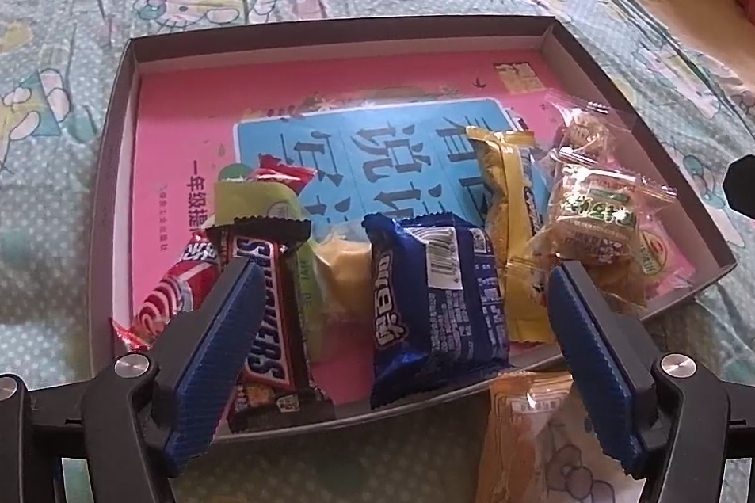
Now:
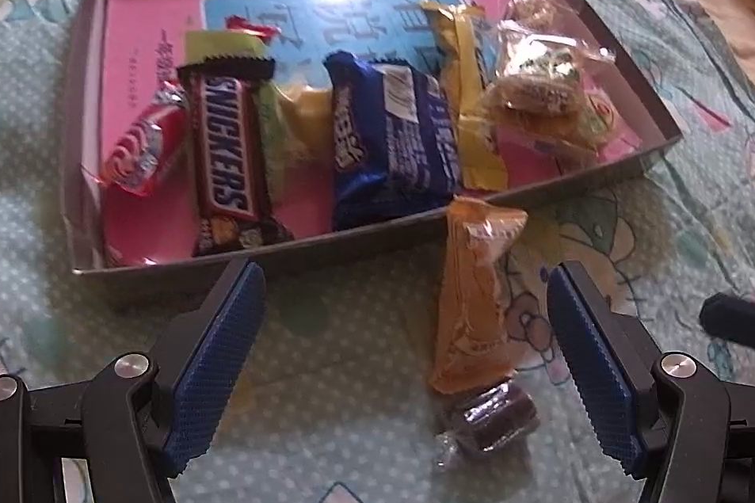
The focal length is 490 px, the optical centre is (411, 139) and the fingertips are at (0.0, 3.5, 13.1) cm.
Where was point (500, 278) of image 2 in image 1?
[542, 443]
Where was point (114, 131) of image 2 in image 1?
[144, 277]
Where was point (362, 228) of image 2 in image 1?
[402, 401]
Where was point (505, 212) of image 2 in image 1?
[551, 378]
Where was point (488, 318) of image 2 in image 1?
[528, 484]
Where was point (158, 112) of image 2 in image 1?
[189, 271]
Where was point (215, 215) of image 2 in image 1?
[251, 383]
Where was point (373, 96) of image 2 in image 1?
[415, 270]
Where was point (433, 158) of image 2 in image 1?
[478, 325]
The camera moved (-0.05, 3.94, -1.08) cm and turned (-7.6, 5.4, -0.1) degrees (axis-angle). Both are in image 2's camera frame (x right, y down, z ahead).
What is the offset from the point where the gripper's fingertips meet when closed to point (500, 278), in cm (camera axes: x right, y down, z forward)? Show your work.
Same point in image 1: (542, 443)
Lens distortion: too large to triangulate
Depth by eye ≈ 20.8 cm
Right of the camera ≈ 3.9 cm
Down from the camera ≈ 6.1 cm
Offset = (right, down, depth) - fingertips = (3.9, 6.1, 20.8) - (0.0, 3.5, 13.1) = (3.9, 2.6, 7.7) cm
Between the fingers? no
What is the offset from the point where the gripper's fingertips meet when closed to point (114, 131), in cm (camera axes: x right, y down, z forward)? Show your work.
Same point in image 1: (144, 277)
Lens distortion: too large to triangulate
Depth by eye ≈ 19.4 cm
Right of the camera ≈ -13.5 cm
Down from the camera ≈ -0.4 cm
Offset = (right, down, depth) - fingertips = (-13.5, -0.4, 19.4) - (0.0, 3.5, 13.1) = (-13.5, -3.9, 6.3) cm
Between the fingers? no
